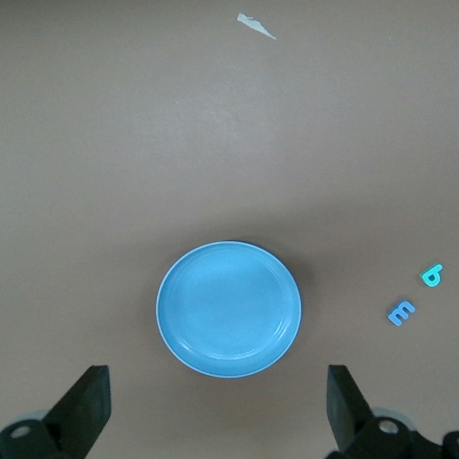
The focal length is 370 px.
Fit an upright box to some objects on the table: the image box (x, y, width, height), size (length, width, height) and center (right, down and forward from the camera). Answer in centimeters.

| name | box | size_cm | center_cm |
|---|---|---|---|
| blue plate | [157, 241, 144, 137] | [19.3, 19.0, 2.0] | [-0.1, 11.2, 51.8] |

